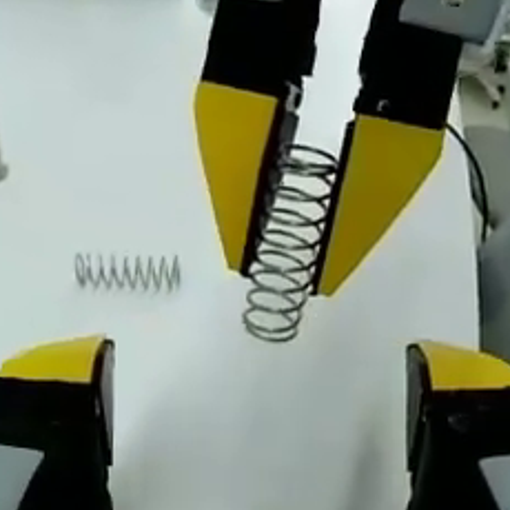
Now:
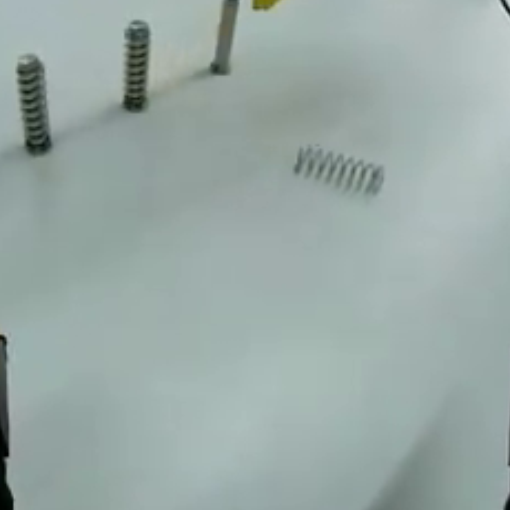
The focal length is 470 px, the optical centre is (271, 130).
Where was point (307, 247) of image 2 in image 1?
hidden
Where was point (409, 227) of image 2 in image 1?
[222, 320]
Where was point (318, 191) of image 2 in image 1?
[106, 303]
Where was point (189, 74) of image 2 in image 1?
out of view
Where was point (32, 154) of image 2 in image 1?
out of view
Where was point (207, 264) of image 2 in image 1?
out of view
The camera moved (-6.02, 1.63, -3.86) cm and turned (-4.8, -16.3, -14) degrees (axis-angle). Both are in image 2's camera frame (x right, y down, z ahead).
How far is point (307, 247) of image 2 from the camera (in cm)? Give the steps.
Same point in image 1: hidden, so can't triangulate
Depth by eye ≈ 23.2 cm
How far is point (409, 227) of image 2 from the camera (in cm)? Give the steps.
Same point in image 1: (222, 320)
Lens distortion: too large to triangulate
Depth by eye ≈ 25.5 cm
